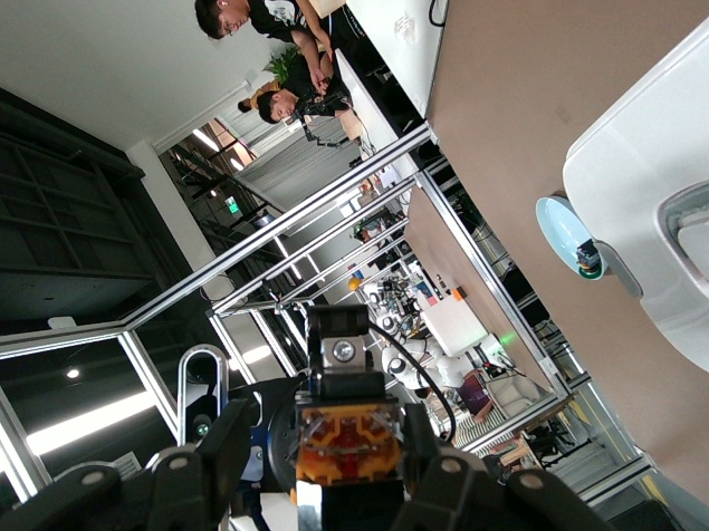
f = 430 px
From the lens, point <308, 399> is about 156mm away.
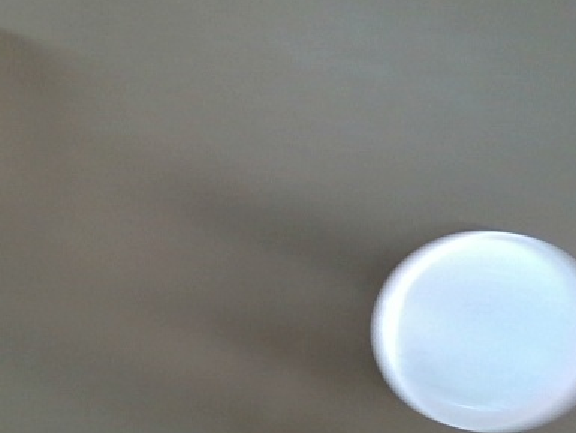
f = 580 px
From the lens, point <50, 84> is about 560mm away.
